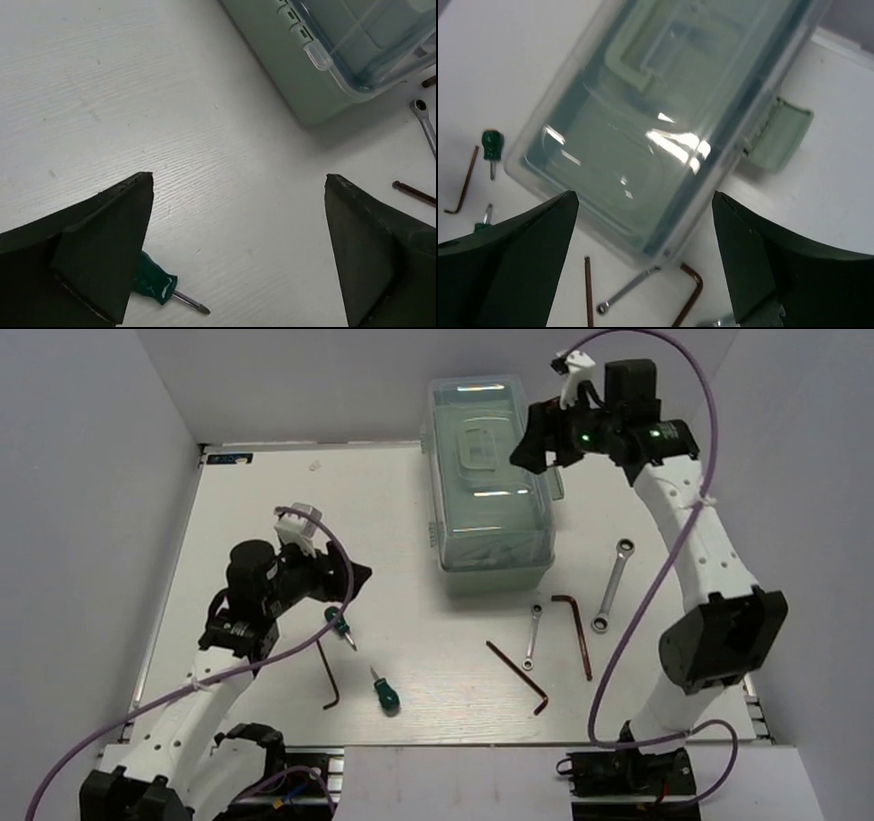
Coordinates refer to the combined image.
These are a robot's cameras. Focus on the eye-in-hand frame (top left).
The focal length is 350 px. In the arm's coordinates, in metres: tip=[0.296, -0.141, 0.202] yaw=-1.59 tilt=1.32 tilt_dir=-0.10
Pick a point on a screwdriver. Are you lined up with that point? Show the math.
Screwdriver: at (153, 277)
Where the gripper would land if lowered vertically: (180, 243)
Error right in the image ≈ -0.021 m
Error up in the image ≈ -0.030 m
Image right, in the arm's axes = (cos(yaw), sin(yaw)) = (cos(-1.59), sin(-1.59)) = (-0.019, -1.000)
Image up, in the arm's axes = (-sin(yaw), cos(yaw)) = (1.000, -0.019)
Move = error right * image right + error up * image up = -0.021 * (-0.019, -1.000) + (-0.030) * (1.000, -0.019) = (-0.030, 0.022) m
New position = tip + move = (0.296, -0.141) + (-0.030, 0.022) = (0.266, -0.119) m
Distance to move = sqrt((-0.030)^2 + 0.022^2) = 0.037 m
Lined up (within 0.02 m)? 0.037 >= 0.02, so no
